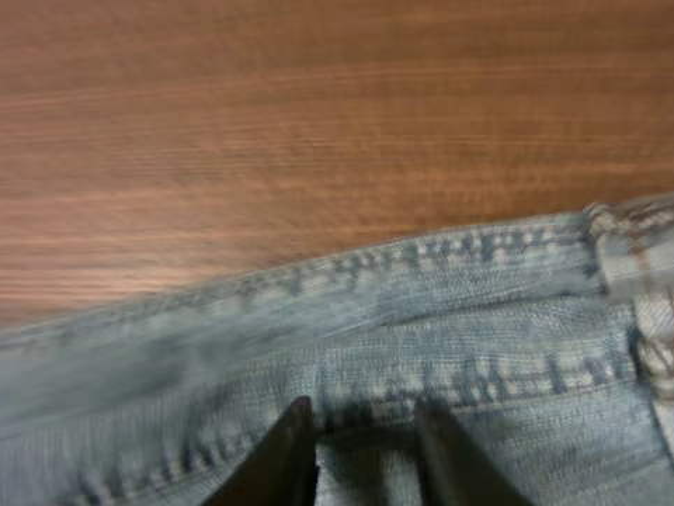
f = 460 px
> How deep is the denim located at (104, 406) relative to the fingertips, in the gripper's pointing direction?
2.6 cm
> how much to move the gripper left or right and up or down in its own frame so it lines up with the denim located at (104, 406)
Left: 7.7 cm, down: 2.2 cm
